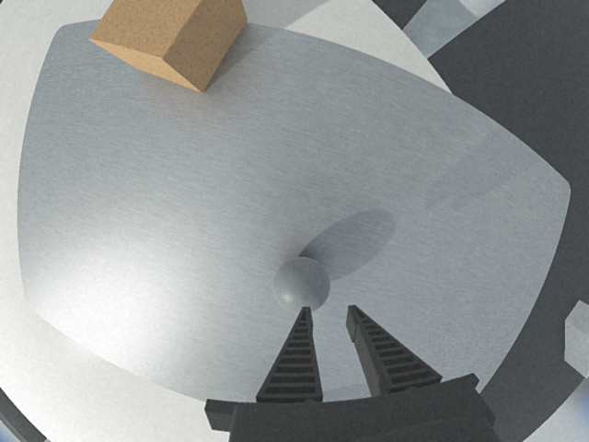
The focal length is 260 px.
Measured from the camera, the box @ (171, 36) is 3.9 inches away.
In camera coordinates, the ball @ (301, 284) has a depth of 6.1 inches.
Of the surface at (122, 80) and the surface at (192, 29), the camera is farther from the surface at (122, 80).
